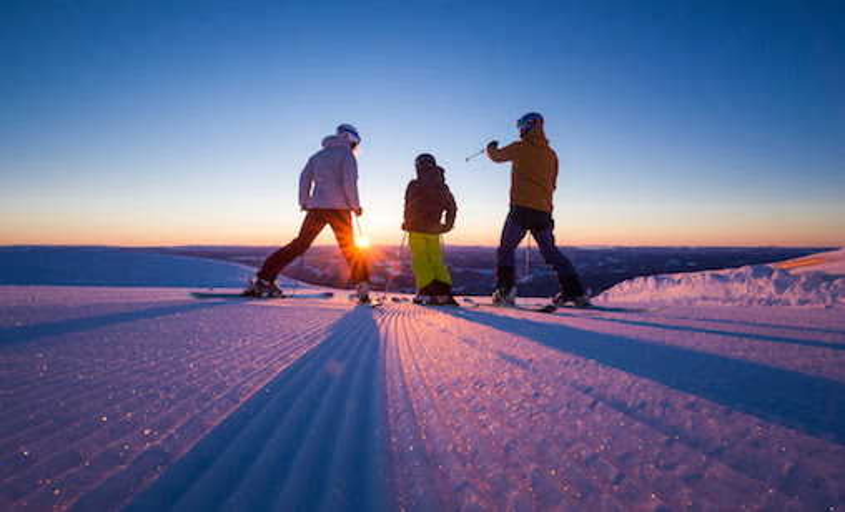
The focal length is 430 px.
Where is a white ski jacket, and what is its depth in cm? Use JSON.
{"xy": [330, 177], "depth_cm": 379.8}
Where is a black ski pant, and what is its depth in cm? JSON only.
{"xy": [308, 240], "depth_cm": 375.6}
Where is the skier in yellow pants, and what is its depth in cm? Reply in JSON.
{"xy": [429, 230], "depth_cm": 417.1}
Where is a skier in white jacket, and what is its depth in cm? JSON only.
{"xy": [321, 211], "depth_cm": 378.1}
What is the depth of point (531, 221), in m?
3.570
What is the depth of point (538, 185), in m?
3.603
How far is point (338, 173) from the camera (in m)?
3.825
